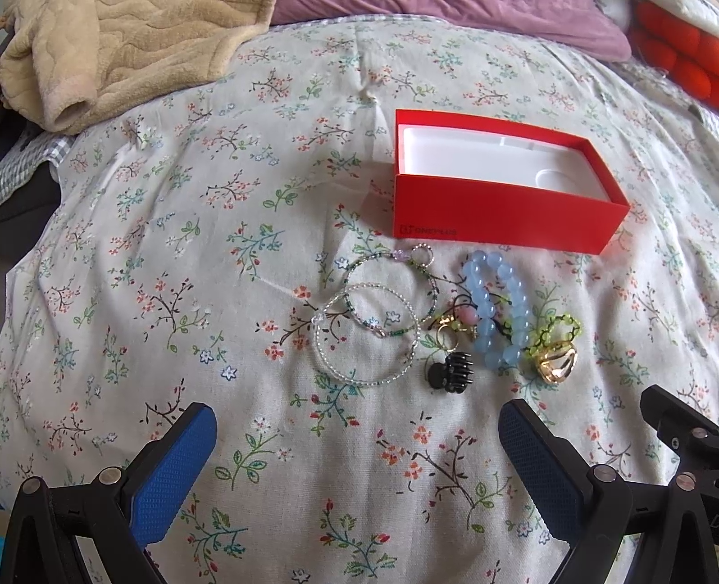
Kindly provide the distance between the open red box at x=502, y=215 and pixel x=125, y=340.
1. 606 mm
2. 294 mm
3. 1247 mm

2

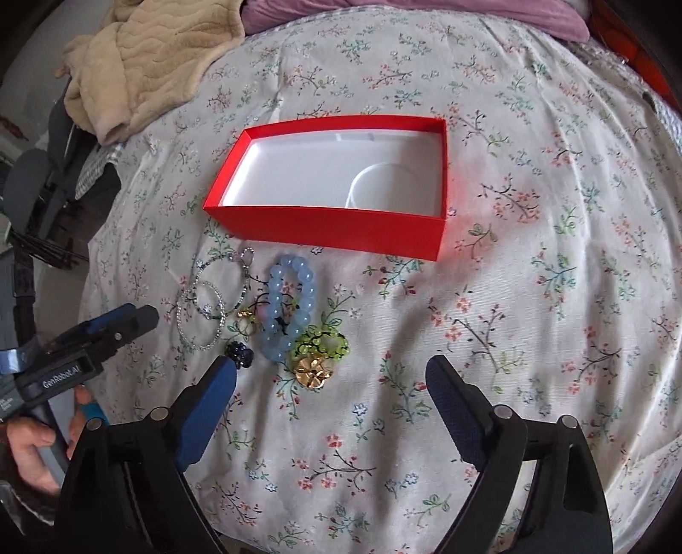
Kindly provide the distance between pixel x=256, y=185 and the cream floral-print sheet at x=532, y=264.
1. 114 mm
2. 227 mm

2

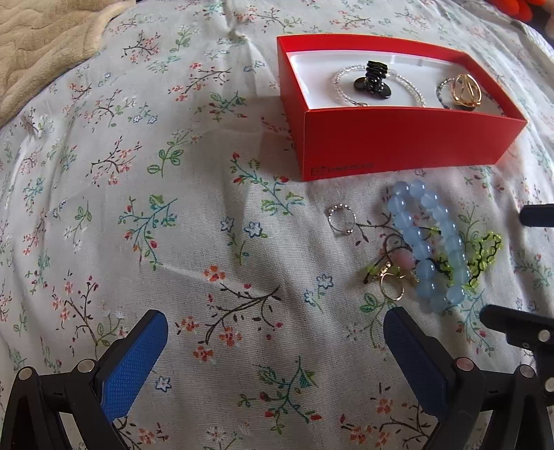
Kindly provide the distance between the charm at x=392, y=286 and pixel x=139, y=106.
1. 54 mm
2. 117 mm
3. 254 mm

3

